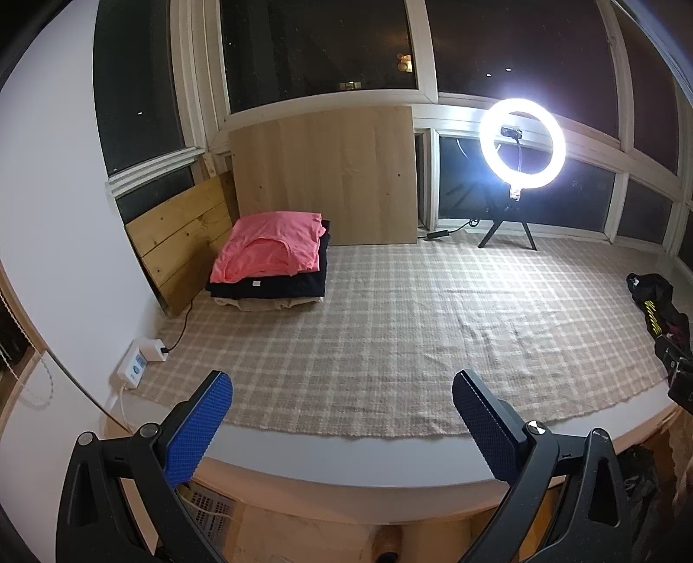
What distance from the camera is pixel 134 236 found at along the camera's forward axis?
48.8 cm

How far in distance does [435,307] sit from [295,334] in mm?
292

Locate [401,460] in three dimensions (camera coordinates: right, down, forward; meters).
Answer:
(0.081, 0.223, 0.295)

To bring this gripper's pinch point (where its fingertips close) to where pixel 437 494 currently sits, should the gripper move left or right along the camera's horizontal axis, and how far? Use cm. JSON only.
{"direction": "right", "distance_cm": 12.4}

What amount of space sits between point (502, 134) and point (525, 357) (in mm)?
628

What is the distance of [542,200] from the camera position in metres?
0.721

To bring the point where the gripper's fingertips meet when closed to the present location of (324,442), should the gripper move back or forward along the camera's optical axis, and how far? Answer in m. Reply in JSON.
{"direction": "forward", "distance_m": 0.200}

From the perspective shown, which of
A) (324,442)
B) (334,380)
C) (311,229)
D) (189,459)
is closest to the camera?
(189,459)

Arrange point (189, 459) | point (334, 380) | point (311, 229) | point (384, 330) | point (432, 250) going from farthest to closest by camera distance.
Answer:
point (432, 250)
point (311, 229)
point (384, 330)
point (334, 380)
point (189, 459)

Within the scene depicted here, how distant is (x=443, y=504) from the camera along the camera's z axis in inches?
9.37

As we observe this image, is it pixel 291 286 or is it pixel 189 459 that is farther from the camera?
pixel 291 286

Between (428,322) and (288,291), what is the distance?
28.7 cm

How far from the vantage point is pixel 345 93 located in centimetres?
61.0

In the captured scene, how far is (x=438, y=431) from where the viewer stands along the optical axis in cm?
31.8

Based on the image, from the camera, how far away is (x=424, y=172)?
2.408 ft

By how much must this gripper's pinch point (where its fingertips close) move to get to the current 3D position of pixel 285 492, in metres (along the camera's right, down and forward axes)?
(-0.072, 0.232, 0.145)

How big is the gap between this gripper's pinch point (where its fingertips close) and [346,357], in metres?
0.334

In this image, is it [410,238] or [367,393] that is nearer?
[367,393]

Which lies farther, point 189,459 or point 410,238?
point 410,238

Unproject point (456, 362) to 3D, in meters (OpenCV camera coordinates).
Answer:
(0.198, 0.120, 0.411)

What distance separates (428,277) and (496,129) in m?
0.511

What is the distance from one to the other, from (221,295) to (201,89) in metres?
0.707

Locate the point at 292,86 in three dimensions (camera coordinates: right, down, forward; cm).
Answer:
(-14.6, -62.9, 63.1)

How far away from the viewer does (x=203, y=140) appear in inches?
27.65

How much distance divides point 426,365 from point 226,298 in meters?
0.432

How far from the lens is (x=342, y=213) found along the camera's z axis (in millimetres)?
759

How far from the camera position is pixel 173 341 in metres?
0.535
